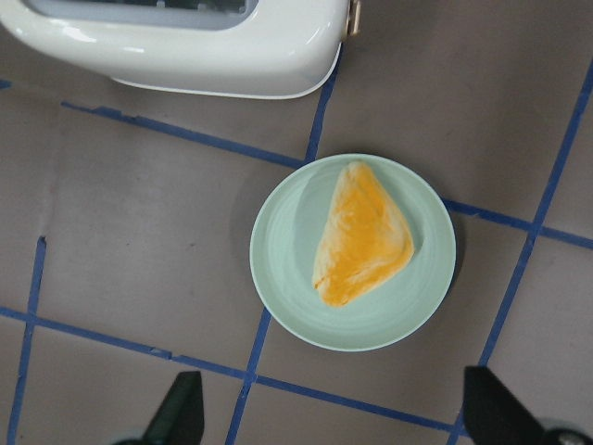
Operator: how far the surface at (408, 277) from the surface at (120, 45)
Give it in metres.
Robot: ~0.320m
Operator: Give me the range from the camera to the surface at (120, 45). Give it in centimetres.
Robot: ~25.7cm
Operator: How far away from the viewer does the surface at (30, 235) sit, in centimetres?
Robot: ~44.4cm
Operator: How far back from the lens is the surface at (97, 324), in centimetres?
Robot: ~45.9cm
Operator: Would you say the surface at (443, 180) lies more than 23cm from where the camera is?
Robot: yes
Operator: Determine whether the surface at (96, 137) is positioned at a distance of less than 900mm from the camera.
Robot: yes
